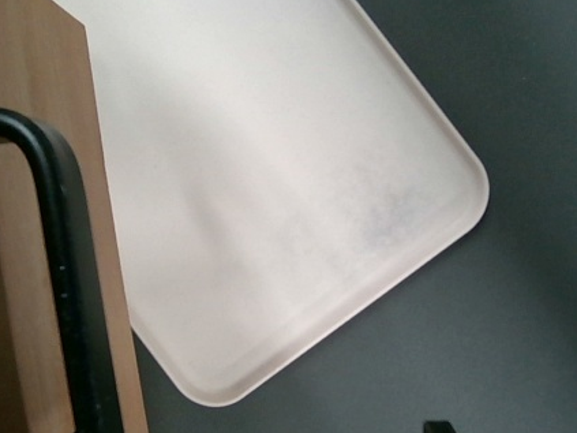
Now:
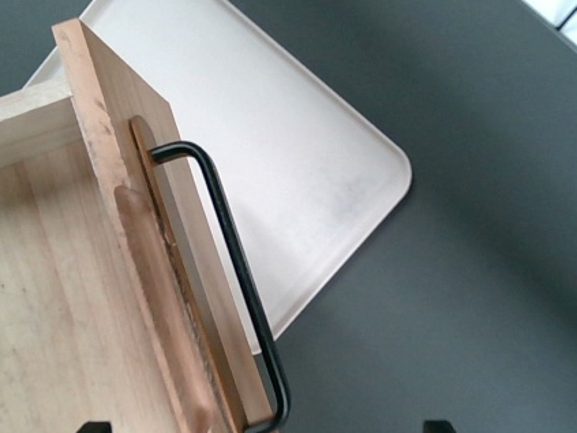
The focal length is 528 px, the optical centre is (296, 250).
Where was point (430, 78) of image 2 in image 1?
[543, 66]
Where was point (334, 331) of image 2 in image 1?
[333, 394]
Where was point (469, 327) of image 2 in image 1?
[521, 426]
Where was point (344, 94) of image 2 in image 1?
[414, 65]
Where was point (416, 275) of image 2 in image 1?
[463, 341]
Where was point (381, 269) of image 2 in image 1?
[415, 324]
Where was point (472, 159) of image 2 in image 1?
out of view
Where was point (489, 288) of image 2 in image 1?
[559, 380]
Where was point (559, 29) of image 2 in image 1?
out of view
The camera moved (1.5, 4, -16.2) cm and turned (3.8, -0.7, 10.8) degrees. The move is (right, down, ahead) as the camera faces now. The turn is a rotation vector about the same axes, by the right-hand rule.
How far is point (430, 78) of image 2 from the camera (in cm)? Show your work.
Same point in image 1: (543, 66)
Lens distortion: small
Corrected for the turn = (543, 66) rotated by (-3.8, 0.7, -10.8) degrees = (510, 61)
Shift in x = 510 - 430 = 80 px
Pixels from centre = 510 - 296 = 214 px
Depth = (focal length * move right - pixels from centre * move ahead) / shift = (528 * 1.5 - 214 * (-16.2)) / 80 = (792 - (-3466.8)) / 80 = 4258.8 / 80 = 53.2 cm
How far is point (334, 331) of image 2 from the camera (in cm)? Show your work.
Same point in image 1: (333, 394)
Lens distortion: small
Corrected for the turn = (333, 394) rotated by (-3.8, 0.7, -10.8) degrees = (371, 422)
Shift in y = 422 - 331 = 91 px
Pixels from centre = 422 - 250 = 172 px
Depth = (focal length * move down - pixels from centre * move ahead) / shift = (528 * 4 - 172 * (-16.2)) / 91 = (2112 - (-2786.4)) / 91 = 4898.4 / 91 = 53.8 cm
